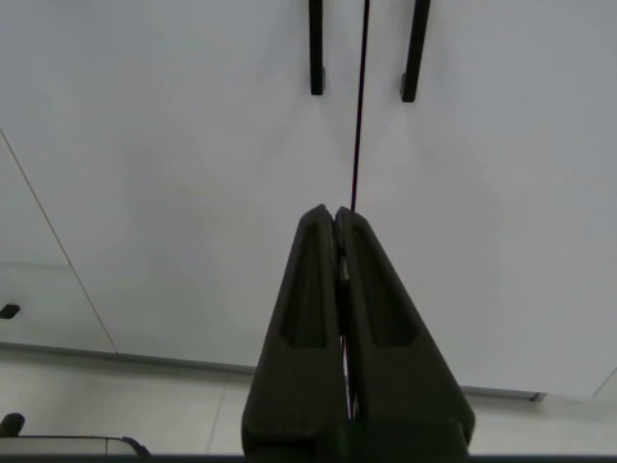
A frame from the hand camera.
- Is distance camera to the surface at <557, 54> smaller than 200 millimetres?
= No
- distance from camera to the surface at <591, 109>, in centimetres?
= 35.6
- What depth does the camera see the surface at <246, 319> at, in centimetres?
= 59.9
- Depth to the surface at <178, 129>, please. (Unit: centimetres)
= 41.4
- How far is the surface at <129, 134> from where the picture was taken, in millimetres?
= 423
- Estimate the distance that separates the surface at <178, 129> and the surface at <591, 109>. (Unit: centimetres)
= 37.4
